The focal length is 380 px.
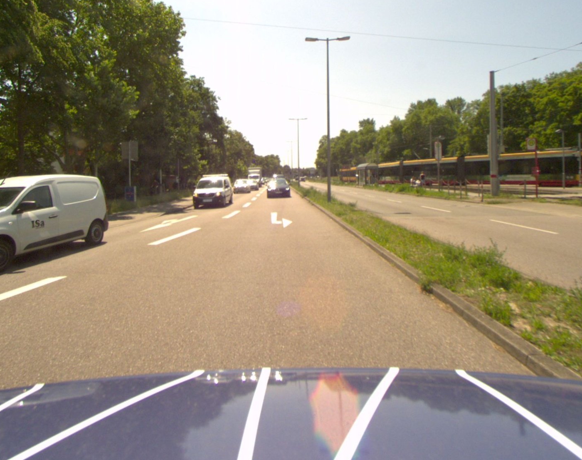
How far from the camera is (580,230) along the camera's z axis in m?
11.5

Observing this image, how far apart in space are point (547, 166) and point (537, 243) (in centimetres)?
3480

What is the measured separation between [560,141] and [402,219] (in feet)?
173

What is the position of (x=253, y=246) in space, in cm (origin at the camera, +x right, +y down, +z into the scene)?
(-96, 38, 920)

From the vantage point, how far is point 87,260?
8.16 metres

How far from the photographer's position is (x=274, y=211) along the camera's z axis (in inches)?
724

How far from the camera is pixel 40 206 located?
30.4ft

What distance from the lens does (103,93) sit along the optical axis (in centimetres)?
1624

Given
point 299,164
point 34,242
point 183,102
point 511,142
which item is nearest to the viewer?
point 34,242

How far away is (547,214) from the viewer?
15.6 metres

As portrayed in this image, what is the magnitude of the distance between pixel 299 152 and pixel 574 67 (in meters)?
69.2

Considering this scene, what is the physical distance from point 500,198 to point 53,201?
2163 centimetres

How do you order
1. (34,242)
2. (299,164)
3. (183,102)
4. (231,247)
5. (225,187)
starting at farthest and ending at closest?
(299,164) > (183,102) > (225,187) > (231,247) > (34,242)

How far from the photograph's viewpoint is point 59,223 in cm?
791

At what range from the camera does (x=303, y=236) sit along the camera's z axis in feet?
35.0

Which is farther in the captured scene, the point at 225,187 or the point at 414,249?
the point at 225,187

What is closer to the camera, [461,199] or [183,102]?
[461,199]

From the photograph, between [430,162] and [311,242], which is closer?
[311,242]

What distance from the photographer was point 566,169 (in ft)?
114

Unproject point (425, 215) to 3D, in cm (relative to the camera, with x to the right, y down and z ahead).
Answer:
(529, -65, 1559)

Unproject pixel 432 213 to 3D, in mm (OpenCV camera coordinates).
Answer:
(5757, -717, 16056)

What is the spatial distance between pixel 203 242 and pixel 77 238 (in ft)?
9.79

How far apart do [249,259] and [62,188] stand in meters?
4.77
